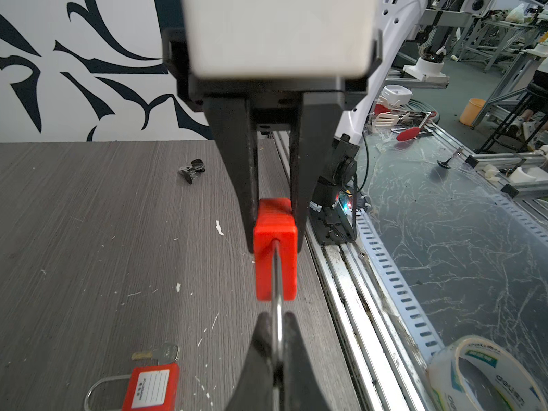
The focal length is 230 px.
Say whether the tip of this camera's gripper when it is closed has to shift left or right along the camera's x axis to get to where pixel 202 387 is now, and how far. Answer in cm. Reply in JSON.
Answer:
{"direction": "left", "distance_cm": 7.9}

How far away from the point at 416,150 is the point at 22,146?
0.979m

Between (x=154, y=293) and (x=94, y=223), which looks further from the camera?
(x=94, y=223)

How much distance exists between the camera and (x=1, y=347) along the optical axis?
0.271m

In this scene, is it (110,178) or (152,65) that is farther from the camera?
(152,65)

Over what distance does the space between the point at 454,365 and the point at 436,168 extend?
486 millimetres

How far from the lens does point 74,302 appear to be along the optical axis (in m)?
0.308

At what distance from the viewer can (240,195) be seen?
0.376ft

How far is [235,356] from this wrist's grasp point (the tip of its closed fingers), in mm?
231

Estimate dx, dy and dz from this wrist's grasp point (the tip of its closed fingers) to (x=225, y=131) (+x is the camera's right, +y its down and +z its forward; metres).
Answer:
(-0.021, -0.079, 0.006)

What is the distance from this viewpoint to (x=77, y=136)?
1.960 ft

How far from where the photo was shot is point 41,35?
45.2 centimetres

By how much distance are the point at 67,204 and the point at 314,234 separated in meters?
0.452

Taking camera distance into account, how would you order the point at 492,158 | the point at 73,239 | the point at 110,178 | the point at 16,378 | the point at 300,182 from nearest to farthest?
the point at 300,182 < the point at 16,378 < the point at 73,239 < the point at 110,178 < the point at 492,158

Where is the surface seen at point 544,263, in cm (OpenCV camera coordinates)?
(49.1, 9.9, 41.7)

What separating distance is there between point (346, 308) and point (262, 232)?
0.961ft

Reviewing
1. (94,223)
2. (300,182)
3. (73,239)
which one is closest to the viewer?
(300,182)

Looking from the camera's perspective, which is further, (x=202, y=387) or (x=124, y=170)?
(x=124, y=170)

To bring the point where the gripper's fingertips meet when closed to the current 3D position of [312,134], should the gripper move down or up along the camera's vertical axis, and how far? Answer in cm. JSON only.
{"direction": "up", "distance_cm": 7.8}

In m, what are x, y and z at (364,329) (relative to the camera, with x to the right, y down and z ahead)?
(0.124, 0.159, 0.320)

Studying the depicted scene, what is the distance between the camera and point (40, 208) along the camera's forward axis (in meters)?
0.403

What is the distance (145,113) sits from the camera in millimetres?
593

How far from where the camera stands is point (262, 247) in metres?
0.106

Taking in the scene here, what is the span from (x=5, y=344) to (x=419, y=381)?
486 millimetres

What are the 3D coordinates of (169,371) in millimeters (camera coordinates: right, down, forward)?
(-112, 166, 254)

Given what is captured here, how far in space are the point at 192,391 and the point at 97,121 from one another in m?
0.624

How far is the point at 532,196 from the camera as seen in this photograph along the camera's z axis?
541mm
